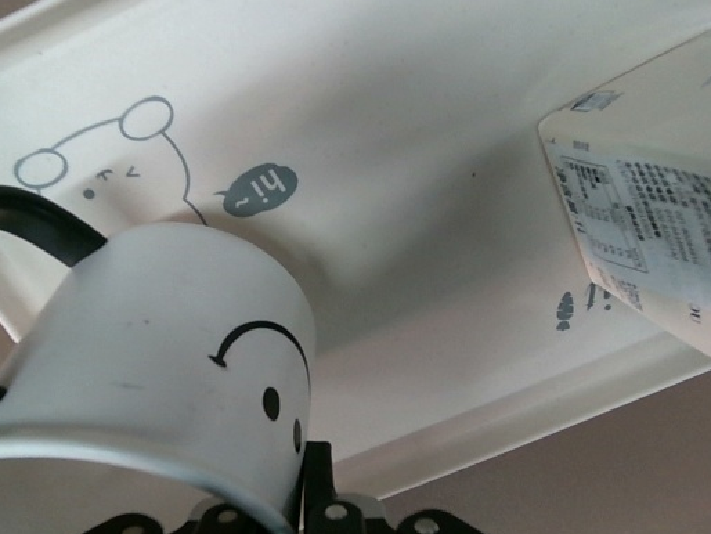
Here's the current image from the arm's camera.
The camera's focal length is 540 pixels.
| closest to lens, the surface at (336, 368) or the surface at (645, 100) | The surface at (645, 100). |
| the surface at (699, 397) camera depth | 24.5 cm. |
| the surface at (255, 530) depth (from camera) | 11.5 cm. |
| closer one (the surface at (306, 336), the surface at (696, 144)) | The surface at (696, 144). |
| depth reading for the surface at (656, 353) | 23.2 cm. |
| est. distance the surface at (255, 530) to the surface at (696, 144) | 13.1 cm. |
| distance between the surface at (656, 353) and the surface at (306, 336) | 16.0 cm. |
